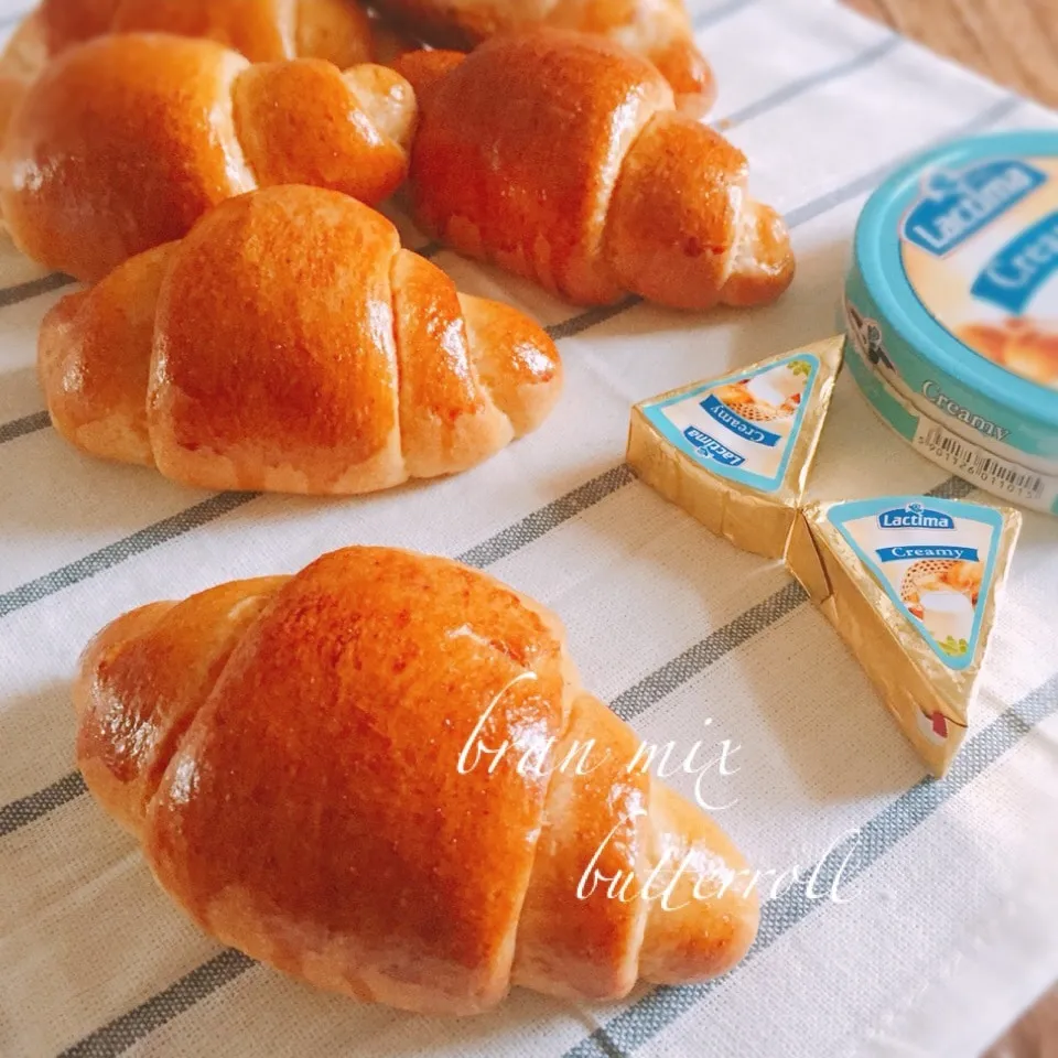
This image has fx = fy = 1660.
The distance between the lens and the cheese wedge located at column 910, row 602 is twenty-nine centimetres.
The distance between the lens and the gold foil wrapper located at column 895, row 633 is twenty-nine centimetres.
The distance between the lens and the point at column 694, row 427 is thirty-two centimetres.
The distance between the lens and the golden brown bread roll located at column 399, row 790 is twenty-four centimetres.
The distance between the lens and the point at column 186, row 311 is thirty centimetres.
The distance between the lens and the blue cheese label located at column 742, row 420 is thirty-two centimetres.
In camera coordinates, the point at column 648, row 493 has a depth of thirty-two centimetres.
